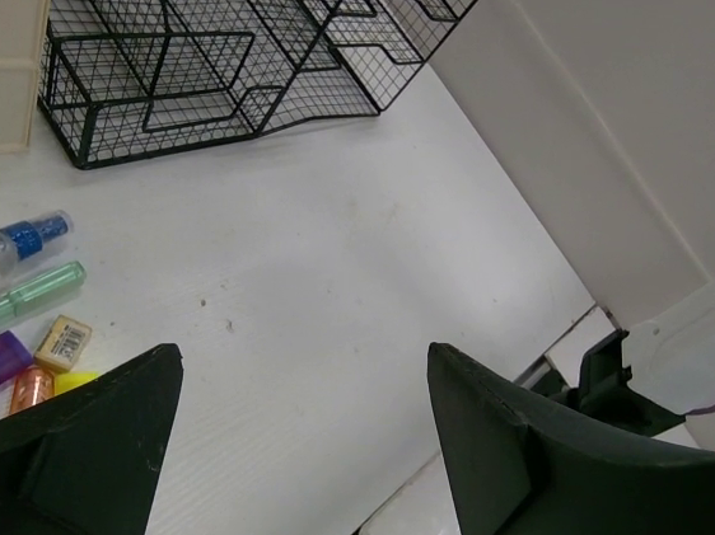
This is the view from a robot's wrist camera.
With 100 mm more along my pointing direction, would I still be short of the orange highlighter pen?
no
am i left of the orange highlighter pen
no
